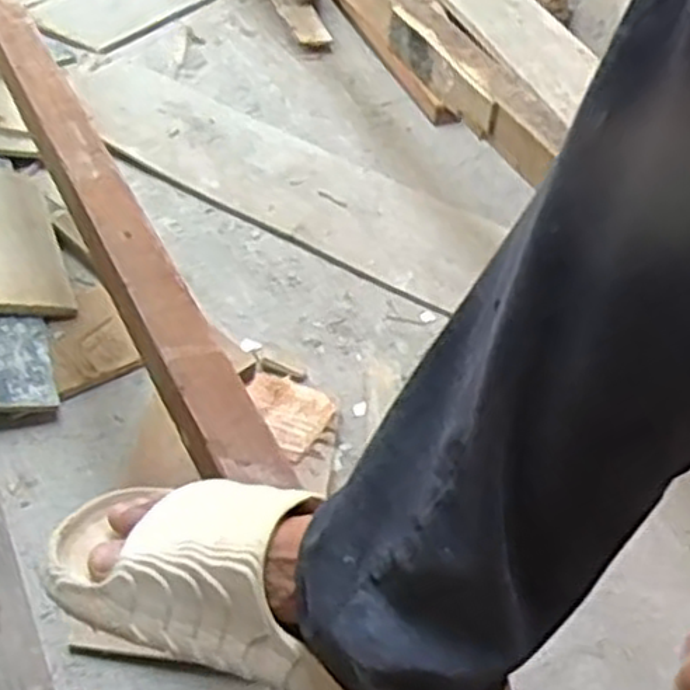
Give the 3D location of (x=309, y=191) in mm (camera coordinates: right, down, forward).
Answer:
(-52, -219, 1396)

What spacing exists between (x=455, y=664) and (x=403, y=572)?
59mm

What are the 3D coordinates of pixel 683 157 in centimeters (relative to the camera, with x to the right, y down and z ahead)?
(13.5, -7.5, 39.4)

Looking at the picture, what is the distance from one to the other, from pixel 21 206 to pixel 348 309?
1.491 feet

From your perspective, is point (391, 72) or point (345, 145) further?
point (391, 72)

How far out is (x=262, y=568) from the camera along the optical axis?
53.9 cm

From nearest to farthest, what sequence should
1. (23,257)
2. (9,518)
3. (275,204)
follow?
(9,518) < (23,257) < (275,204)

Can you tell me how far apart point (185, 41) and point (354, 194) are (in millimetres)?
530

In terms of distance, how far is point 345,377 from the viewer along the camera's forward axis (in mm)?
1127

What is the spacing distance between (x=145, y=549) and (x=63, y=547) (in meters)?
0.061

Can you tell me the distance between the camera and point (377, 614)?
0.511 meters

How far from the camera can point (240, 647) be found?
21.39 inches

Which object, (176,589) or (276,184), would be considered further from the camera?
(276,184)

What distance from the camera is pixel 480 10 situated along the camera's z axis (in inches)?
67.90

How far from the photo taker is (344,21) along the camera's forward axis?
67.96 inches

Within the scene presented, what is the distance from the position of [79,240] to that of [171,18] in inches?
25.36

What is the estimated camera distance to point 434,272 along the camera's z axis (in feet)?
4.231

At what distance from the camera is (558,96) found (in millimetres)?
1516

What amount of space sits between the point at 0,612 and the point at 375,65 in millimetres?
1145

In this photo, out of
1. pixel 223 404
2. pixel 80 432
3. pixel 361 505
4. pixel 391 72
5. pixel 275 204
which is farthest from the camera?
pixel 391 72

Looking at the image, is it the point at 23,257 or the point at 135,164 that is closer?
the point at 23,257

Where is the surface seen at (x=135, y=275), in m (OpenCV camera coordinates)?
(-0.183, -0.060, 0.844)

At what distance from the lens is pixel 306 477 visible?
1004 mm
